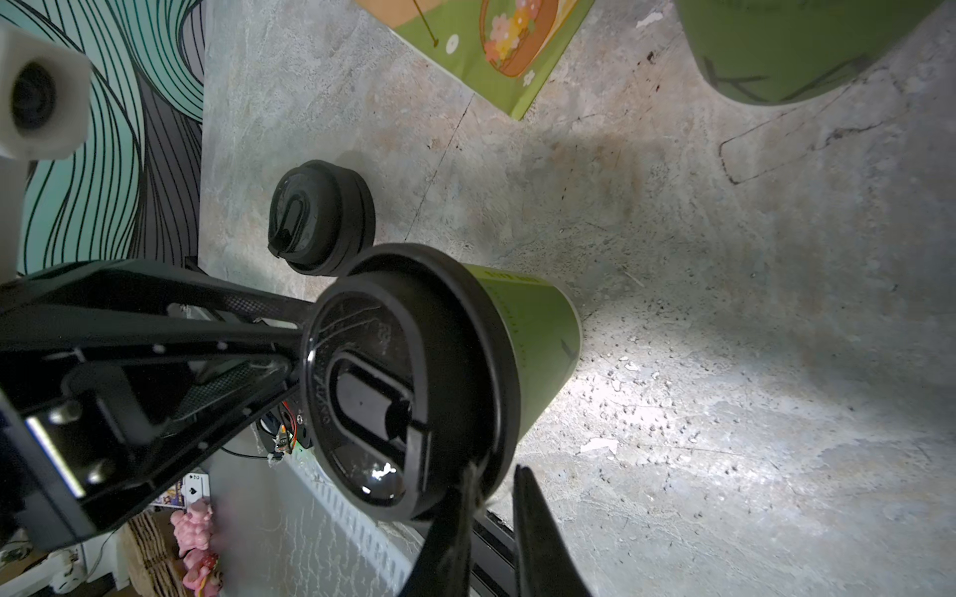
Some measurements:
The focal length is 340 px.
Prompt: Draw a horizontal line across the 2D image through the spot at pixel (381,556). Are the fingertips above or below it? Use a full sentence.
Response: The fingertips appear above the spot at pixel (381,556) in the 2D image.

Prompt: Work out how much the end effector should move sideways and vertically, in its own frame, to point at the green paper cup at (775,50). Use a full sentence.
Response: Aligning the claw with the green paper cup at (775,50) in the gripper's own frame takes 77 mm to the right and 103 mm up.

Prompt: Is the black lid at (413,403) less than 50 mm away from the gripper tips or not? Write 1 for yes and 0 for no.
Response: 1

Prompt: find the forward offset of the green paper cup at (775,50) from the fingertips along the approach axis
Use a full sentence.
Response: The along-axis distance from the fingertips to the green paper cup at (775,50) works out to 47 mm.

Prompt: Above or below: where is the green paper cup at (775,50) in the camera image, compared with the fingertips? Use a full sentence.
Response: The green paper cup at (775,50) appears above the fingertips in the camera image.

